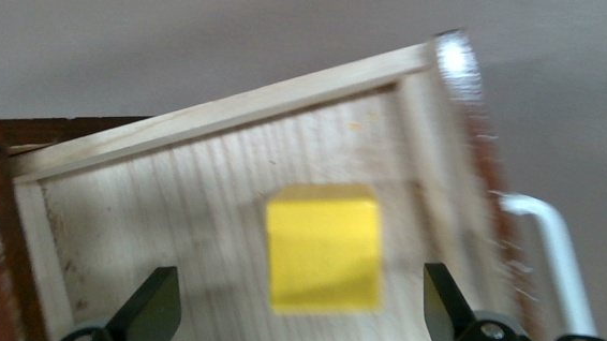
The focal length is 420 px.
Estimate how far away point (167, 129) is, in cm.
18.6
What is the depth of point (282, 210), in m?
0.194
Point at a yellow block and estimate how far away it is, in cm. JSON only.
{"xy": [323, 226], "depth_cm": 19.2}
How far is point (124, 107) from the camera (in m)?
0.365
